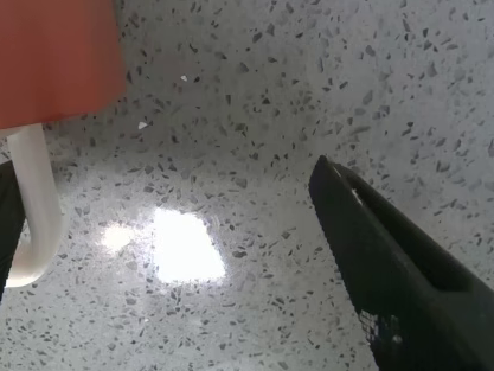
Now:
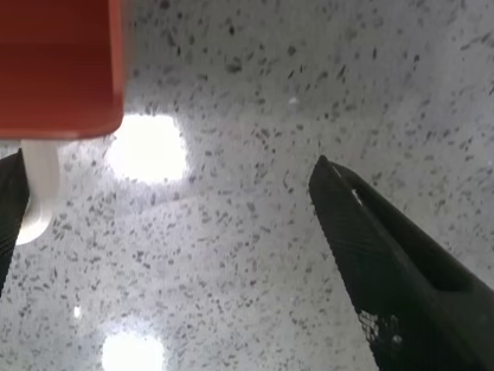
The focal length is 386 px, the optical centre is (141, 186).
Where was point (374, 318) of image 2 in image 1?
on the gripper
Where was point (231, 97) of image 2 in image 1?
[243, 277]
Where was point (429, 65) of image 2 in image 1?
hidden
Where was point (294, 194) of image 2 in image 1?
[321, 350]
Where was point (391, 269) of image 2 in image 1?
on the gripper
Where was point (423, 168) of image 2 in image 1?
hidden
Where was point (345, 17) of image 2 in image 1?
hidden
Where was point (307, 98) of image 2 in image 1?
[310, 269]
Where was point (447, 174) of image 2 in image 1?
hidden
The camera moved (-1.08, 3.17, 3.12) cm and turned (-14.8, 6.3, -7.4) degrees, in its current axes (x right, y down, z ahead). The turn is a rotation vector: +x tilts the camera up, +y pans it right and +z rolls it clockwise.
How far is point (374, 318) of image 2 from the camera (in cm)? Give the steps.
In image 1: it moves with the camera, so can't triangulate
Estimated depth ≈ 8.9 cm
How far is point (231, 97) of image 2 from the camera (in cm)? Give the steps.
In image 1: (243, 277)
Lens distortion: small
Corrected for the turn = (243, 277) rotated by (14.8, -6.3, 7.4) degrees = (191, 184)
Shift in y = 184 - 97 = 87 px
Pixels from centre = 184 - 186 = -2 px
Depth = (focal length · move down - pixels from centre · move ahead) / shift = (386 · 3.17 - (-2) · 3.12) / 87 = (1223.62 - (-6.24)) / 87 = 1229.86 / 87 = 14.1 cm
